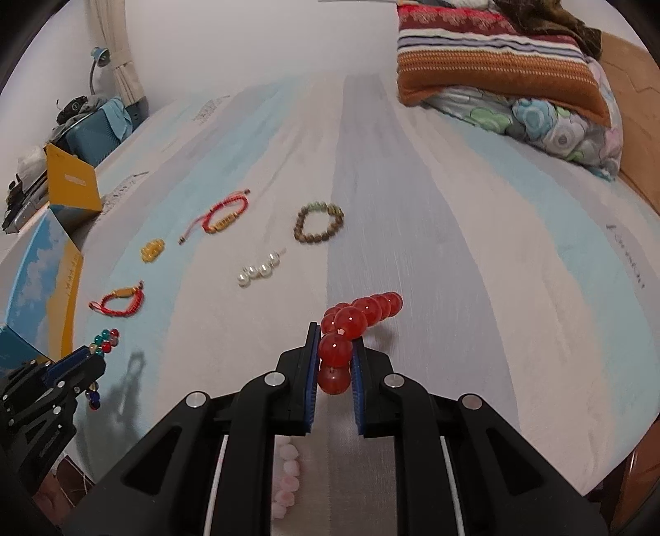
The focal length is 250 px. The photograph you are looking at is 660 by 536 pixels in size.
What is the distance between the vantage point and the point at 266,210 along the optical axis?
0.297 m

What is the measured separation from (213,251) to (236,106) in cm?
76.7

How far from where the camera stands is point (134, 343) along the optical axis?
184 millimetres

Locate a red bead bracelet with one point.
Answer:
(371, 307)

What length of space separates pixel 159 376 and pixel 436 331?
0.238 m

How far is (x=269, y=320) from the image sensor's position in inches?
7.89

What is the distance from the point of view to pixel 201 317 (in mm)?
203

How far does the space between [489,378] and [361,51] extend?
1.179 m

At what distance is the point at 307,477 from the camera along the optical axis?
0.124 metres

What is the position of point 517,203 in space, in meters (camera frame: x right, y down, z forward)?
(0.268, -0.098, 0.299)

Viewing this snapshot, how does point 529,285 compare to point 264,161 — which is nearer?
point 529,285

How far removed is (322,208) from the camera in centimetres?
28.6

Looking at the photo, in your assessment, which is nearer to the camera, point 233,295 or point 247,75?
point 233,295

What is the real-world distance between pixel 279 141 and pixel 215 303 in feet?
1.281

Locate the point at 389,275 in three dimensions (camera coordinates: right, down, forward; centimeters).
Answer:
(4.7, 0.6, 22.5)

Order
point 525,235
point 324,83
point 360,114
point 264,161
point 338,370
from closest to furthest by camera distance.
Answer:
1. point 338,370
2. point 525,235
3. point 264,161
4. point 360,114
5. point 324,83

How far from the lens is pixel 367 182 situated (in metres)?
0.332

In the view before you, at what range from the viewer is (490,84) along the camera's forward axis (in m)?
0.450
